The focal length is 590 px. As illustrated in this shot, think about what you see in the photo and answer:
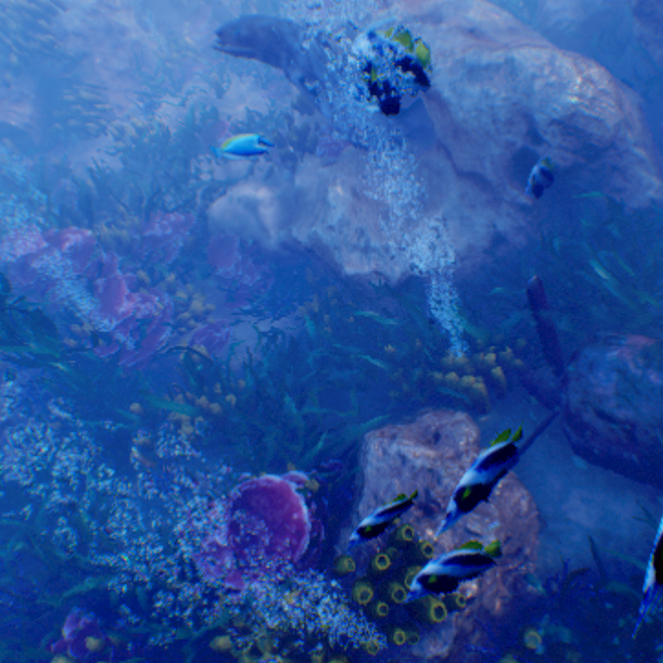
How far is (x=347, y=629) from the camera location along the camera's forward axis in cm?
488

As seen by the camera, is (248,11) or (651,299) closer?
(651,299)

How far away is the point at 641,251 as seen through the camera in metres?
6.75

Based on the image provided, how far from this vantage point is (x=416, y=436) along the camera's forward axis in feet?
19.0

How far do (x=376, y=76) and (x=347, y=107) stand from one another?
4681 millimetres

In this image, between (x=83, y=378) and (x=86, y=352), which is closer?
(x=83, y=378)

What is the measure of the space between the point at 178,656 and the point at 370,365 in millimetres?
4008

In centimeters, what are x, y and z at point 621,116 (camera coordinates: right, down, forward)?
(377, -279, 731)

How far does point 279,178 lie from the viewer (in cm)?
1143

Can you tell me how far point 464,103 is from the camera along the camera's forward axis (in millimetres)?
7439

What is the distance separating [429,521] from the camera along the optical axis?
5.07 meters

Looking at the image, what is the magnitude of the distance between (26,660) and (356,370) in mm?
4668

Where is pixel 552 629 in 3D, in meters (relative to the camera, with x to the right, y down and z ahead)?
(1.86, 2.48, 4.80)

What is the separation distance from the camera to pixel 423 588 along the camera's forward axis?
3224 mm

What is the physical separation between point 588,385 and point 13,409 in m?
8.49

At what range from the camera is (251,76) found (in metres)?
12.6

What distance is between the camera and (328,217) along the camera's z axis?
28.1 feet

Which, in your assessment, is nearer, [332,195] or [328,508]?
[328,508]

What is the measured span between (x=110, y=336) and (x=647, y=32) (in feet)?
30.2

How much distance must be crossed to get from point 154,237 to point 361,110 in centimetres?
435

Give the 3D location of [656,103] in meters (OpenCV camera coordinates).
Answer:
(5.06, -3.54, 8.72)

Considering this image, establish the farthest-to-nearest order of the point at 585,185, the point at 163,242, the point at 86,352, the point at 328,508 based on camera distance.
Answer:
the point at 163,242 > the point at 86,352 > the point at 585,185 > the point at 328,508

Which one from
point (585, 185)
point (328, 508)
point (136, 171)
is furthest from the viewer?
point (136, 171)
